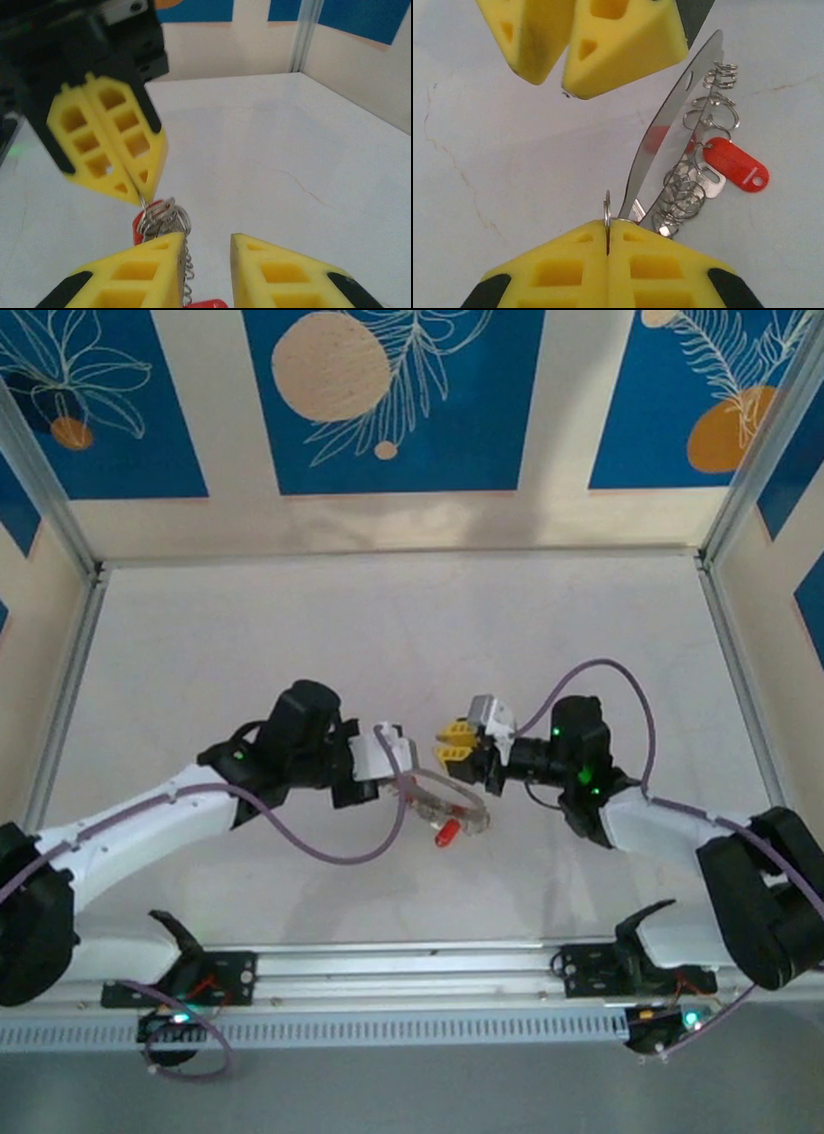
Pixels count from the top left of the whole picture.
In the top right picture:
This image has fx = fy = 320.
* **distance from camera to the keys @ x=710, y=180:** 22.8 centimeters.
* **grip width for the red tag @ x=736, y=166:** 2.2 centimeters.
* **depth reading for the red tag @ x=736, y=166:** 22.0 centimeters.
